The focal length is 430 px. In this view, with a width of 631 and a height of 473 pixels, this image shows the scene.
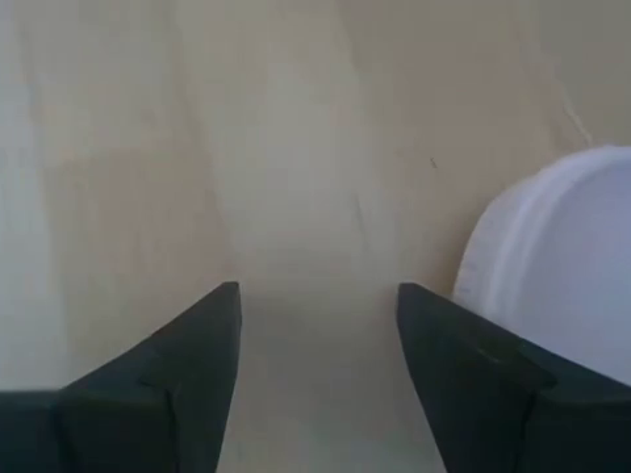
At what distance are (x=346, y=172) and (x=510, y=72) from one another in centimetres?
5.6

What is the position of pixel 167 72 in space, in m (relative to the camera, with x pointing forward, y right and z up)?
(0.120, -0.043, 0.047)

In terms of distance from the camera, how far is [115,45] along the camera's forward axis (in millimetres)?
121

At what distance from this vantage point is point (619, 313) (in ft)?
0.352

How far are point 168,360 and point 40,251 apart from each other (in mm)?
71

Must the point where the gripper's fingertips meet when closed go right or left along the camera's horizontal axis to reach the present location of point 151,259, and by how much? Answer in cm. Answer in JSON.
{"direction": "left", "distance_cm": 4.7}

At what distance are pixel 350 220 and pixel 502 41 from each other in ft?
0.228

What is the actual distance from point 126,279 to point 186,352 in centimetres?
5.2

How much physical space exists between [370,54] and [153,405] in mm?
109

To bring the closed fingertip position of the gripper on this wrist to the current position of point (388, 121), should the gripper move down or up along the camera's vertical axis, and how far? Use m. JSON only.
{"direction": "up", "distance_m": 0.050}

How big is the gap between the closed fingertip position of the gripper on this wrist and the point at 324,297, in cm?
0.3

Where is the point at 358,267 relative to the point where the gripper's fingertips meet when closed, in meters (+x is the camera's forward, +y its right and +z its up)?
(0.004, 0.008, 0.010)

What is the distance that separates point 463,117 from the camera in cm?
12.2

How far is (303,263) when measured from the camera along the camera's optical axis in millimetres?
113

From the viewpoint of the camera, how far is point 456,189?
0.387 feet

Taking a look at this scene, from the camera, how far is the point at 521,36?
0.127 metres

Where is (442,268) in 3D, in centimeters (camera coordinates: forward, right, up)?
(11.4, 3.3, -0.8)

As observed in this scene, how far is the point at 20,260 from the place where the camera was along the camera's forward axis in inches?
4.33

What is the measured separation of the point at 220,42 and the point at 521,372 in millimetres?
112

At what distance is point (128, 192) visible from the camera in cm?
11.4

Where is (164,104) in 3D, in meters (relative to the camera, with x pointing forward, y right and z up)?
(0.118, -0.043, 0.038)

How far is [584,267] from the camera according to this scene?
107 mm
